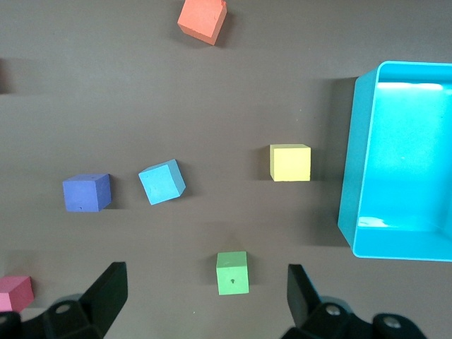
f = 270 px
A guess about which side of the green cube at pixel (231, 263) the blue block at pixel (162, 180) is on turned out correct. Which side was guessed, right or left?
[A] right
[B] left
[B] left

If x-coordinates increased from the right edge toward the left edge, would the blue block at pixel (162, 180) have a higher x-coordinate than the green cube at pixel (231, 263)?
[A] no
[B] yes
[B] yes

